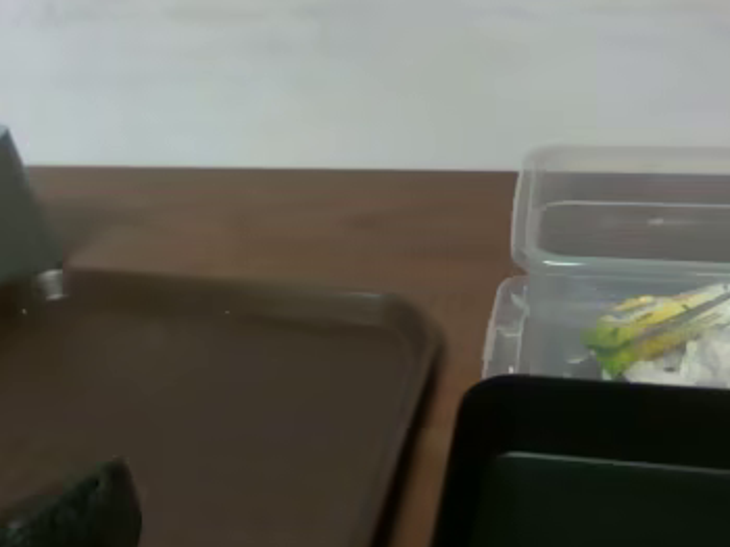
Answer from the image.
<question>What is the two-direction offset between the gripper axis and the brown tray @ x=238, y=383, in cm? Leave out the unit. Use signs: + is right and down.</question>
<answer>[-12.1, 14.1]</answer>
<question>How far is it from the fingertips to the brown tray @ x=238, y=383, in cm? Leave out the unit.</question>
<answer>30.3</answer>
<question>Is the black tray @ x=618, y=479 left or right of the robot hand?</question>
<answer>right</answer>
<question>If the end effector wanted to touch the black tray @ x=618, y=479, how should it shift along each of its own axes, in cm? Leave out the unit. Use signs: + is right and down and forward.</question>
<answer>[7.3, 14.5, 16.9]</answer>
